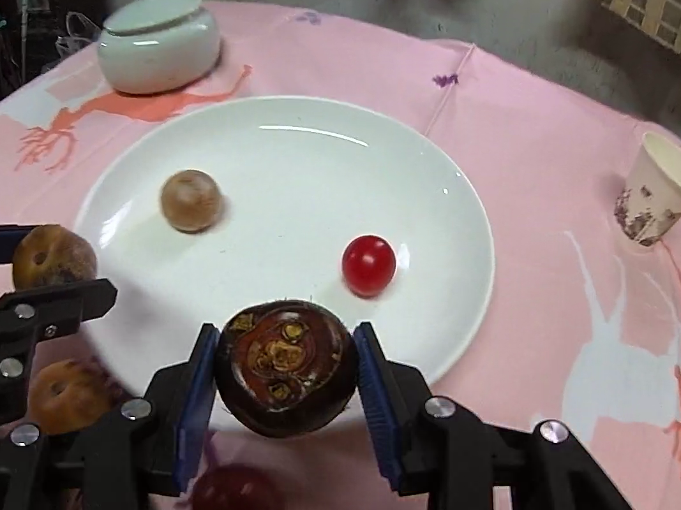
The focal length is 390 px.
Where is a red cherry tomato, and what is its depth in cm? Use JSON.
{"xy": [367, 263], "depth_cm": 20.6}
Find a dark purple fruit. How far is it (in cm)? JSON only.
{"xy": [286, 364], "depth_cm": 10.3}
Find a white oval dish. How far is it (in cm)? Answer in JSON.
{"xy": [161, 41], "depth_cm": 33.7}
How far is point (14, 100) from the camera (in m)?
0.38
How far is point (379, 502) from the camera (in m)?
0.15
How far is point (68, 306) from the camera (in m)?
0.13
